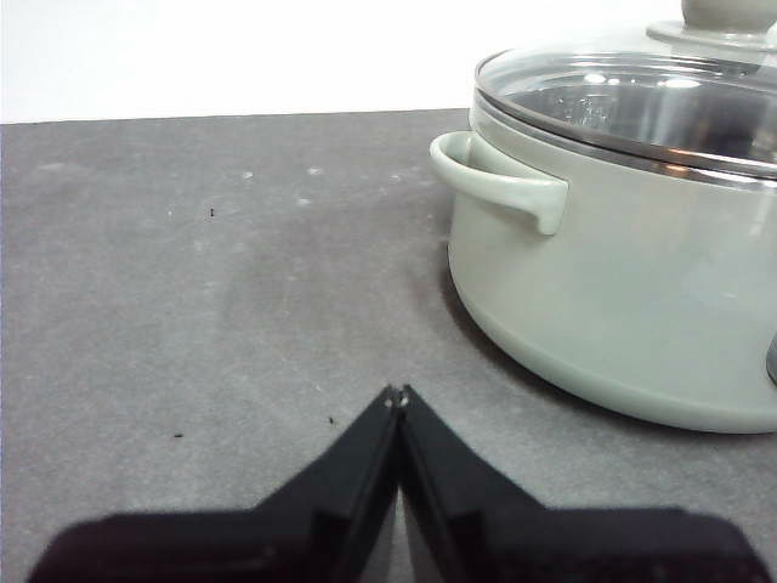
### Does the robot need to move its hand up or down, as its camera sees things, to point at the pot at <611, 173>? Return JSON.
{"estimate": "up"}

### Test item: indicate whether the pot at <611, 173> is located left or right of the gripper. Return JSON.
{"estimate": "right"}

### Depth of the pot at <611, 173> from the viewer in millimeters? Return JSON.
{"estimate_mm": 210}

